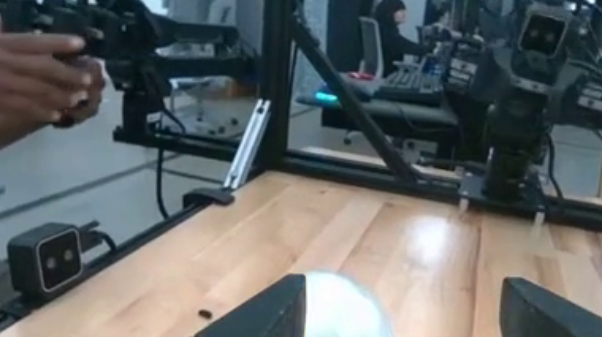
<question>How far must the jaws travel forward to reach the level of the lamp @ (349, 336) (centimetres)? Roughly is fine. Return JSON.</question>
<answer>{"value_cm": 5}</answer>
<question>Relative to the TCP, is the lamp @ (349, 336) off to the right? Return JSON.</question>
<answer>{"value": false}</answer>
